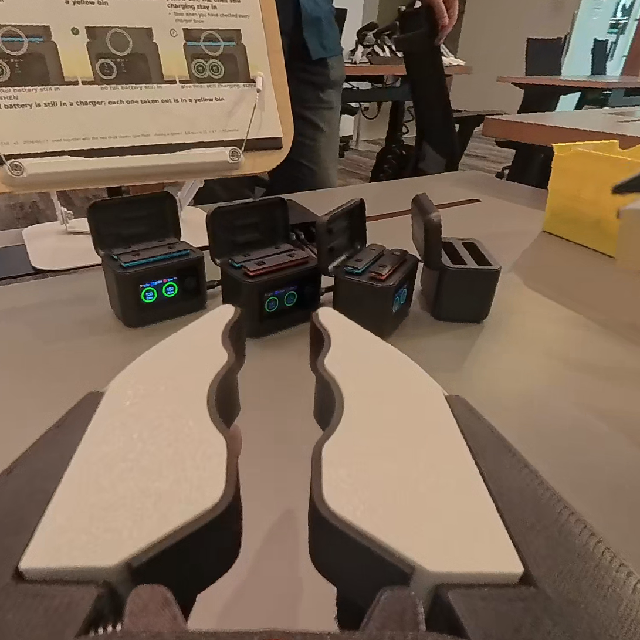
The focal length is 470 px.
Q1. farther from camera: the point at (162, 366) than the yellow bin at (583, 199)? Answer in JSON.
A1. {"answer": false}

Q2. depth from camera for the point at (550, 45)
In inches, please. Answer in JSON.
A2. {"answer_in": 143.1}

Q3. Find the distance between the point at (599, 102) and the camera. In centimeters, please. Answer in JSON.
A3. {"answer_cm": 337.4}

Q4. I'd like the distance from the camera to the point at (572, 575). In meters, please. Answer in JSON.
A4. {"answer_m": 0.064}

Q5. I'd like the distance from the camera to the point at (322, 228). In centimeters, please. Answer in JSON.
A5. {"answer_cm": 35.6}

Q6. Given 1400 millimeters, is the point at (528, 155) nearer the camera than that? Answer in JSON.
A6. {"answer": true}

